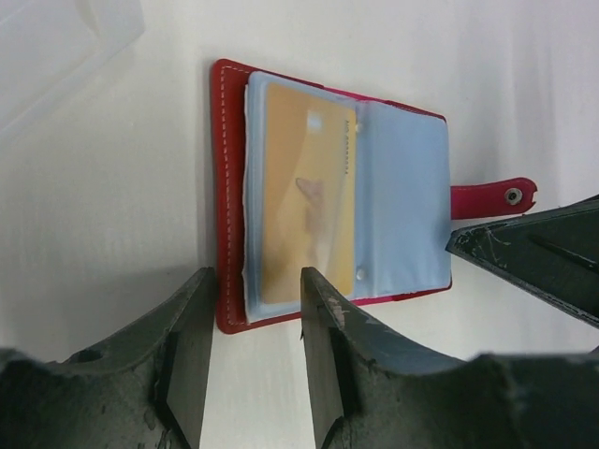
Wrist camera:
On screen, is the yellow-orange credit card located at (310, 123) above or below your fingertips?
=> above
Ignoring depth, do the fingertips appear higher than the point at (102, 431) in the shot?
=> yep
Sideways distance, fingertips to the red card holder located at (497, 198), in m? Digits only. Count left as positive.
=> -0.135
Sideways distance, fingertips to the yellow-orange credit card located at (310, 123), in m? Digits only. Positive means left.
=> -0.022
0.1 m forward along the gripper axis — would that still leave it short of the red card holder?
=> nope
